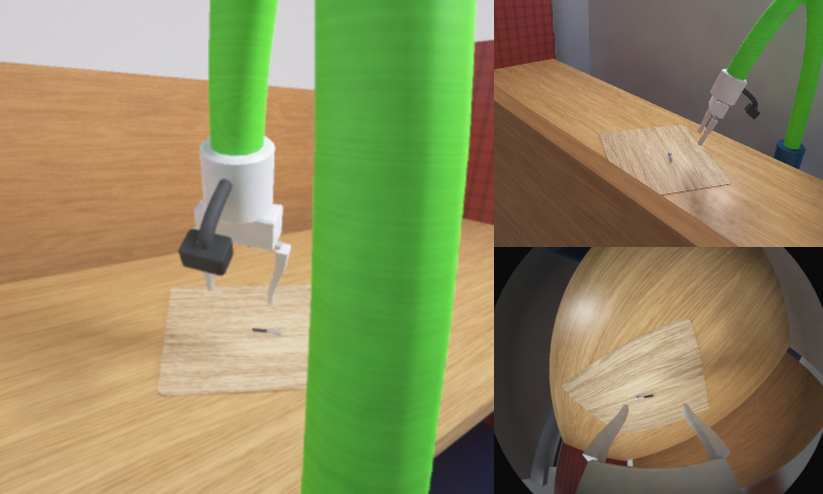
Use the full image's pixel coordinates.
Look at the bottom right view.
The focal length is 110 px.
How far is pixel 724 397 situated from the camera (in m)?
0.317

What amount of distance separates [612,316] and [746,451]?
2.262 feet

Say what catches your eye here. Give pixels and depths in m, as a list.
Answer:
- bolt (643,397): 0.251 m

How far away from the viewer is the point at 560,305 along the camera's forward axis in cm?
11.7

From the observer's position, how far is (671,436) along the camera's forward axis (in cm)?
44.5

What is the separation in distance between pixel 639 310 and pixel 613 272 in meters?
0.081

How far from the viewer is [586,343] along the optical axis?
171mm

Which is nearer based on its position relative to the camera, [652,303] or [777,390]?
[652,303]

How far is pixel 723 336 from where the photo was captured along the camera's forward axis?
0.192 metres

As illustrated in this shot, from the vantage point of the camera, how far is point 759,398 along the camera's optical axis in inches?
14.54

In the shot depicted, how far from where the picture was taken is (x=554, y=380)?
0.677 ft

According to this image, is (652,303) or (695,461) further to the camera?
(695,461)

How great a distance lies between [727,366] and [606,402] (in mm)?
331

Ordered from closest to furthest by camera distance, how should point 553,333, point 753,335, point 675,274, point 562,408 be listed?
point 675,274 → point 553,333 → point 753,335 → point 562,408

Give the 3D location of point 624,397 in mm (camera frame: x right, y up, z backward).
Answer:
(-84, -65, -255)

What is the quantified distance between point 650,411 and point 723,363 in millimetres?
235

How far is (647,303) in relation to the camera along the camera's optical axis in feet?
0.488

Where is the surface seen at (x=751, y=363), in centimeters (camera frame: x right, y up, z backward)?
(28.1, 2.2, -24.5)
